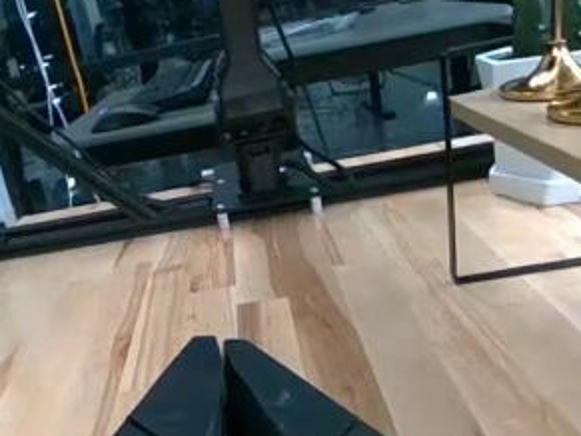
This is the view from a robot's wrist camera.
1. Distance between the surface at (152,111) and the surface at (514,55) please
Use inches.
A straight line from the surface at (152,111) to the surface at (514,55) would be 26.2 inches long.
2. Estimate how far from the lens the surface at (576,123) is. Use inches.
Along the camera's viewing axis, the surface at (576,123) is 14.8 inches out.
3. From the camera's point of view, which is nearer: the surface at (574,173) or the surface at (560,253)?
Between the surface at (574,173) and the surface at (560,253), the one that comes first in depth is the surface at (574,173).
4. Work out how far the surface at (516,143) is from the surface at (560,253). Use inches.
As the crow flies, the surface at (516,143) to the surface at (560,253) is 8.5 inches.
